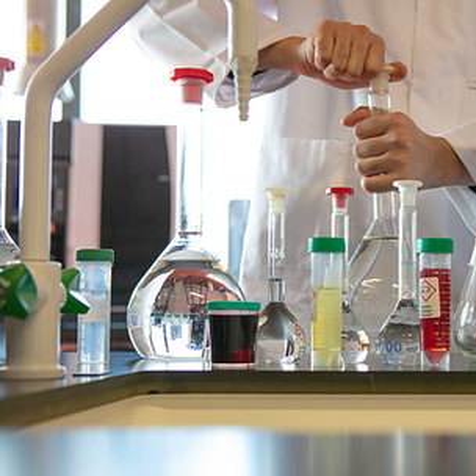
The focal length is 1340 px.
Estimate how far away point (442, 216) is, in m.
1.642
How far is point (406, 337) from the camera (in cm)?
117.9
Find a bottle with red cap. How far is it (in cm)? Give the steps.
Pixel: (183, 256)
Edges: (171, 359), (199, 71)
Apparent size = sqrt((199 - 171)^2 + (359 - 71)^2) = 289 px
Real size: about 25.8 cm
Depth = focal length * real size / apparent size = 1340 * 25.8 / 289 = 119.6 cm
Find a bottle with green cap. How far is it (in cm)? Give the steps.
Pixel: (326, 302)
Edges: (326, 238), (326, 368)
Apparent size = 368 - 238 = 130 px
Real size: about 11.3 cm
Depth = focal length * real size / apparent size = 1340 * 11.3 / 130 = 116.5 cm
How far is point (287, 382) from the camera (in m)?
1.088
